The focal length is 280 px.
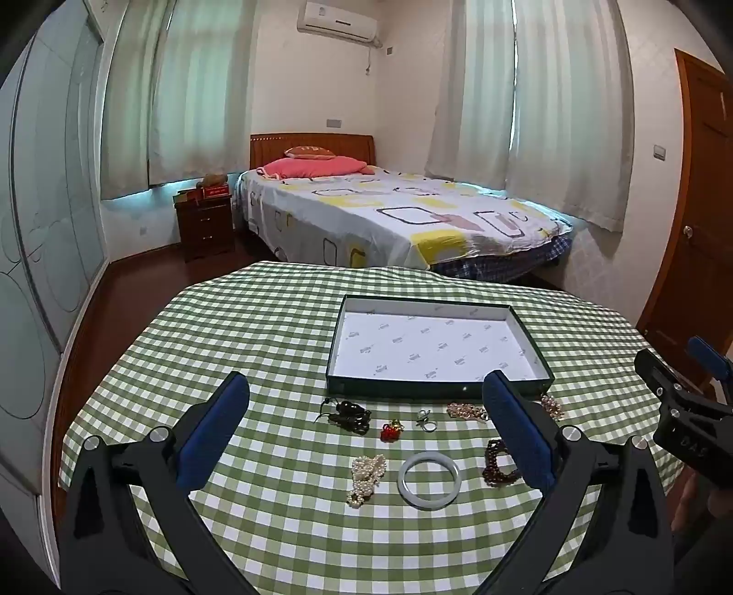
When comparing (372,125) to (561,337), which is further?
(372,125)

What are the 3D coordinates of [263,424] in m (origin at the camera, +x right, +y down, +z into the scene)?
(-0.125, 0.157, 0.302)

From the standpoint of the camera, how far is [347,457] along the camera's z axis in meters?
0.275

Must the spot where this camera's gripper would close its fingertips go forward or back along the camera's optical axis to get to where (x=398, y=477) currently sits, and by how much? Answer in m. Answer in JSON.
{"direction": "forward", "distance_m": 0.119}

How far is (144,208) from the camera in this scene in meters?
1.752

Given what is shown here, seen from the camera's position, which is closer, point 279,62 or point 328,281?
point 328,281

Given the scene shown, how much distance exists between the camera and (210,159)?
189.4 cm

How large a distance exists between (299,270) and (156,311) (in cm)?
122.1

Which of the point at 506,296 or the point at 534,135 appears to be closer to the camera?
the point at 506,296

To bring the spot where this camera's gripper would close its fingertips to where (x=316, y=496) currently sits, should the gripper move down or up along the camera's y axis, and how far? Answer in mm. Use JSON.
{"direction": "down", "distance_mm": 168}

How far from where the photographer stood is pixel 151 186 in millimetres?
1665

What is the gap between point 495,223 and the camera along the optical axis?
1.132 meters

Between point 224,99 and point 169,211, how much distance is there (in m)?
1.070

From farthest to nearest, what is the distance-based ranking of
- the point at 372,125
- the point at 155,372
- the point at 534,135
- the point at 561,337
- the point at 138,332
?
the point at 372,125
the point at 534,135
the point at 138,332
the point at 561,337
the point at 155,372

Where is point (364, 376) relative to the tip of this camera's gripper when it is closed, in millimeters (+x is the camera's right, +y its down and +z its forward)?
(-2, 80, 256)

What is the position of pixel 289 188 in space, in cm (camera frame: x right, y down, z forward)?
(-43.9, -60.8, 148.9)

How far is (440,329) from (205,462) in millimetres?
466

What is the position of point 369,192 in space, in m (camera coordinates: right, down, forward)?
(0.011, -0.531, 1.384)

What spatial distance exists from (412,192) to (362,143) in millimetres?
1695

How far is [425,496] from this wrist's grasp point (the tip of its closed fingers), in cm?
20.9

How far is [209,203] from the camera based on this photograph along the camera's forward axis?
1816mm

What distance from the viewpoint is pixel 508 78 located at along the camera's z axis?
136.1 centimetres

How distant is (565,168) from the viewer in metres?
1.301

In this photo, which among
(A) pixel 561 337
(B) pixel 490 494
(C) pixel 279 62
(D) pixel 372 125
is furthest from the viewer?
(D) pixel 372 125

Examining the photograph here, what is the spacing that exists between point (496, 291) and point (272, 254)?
1784 mm

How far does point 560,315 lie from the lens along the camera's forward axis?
1.816 ft

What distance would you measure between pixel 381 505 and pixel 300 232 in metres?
1.180
